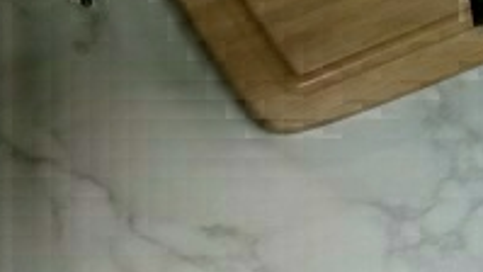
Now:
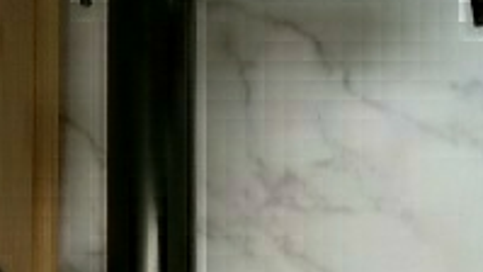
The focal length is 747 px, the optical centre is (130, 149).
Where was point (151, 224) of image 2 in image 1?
out of view
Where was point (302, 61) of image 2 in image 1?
[99, 207]
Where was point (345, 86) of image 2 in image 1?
[130, 226]
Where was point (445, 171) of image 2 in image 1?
out of view
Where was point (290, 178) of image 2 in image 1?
out of view
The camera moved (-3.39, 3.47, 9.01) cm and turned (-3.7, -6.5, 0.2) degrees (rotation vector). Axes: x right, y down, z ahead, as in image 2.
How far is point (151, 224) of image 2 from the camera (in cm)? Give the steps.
Match in image 1: out of view, so can't triangulate
Depth by eye ≈ 17.3 cm
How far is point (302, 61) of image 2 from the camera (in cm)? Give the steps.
Match in image 1: (99, 207)
Lens distortion: small
Without the rotation = (99, 207) rotated by (3.7, 6.5, -0.2) degrees = (184, 159)
Disparity in x = 184 - 302 = -118 px
Pixels from centre = 184 - 130 = 54 px
Depth = (focal length * move right - pixels from centre * move ahead) / disparity = (747 * (-3.39) - 54 * 9.01) / (-118) = (-2532.33 - 486.54) / (-118) = -3018.87 / (-118) = 25.6 cm
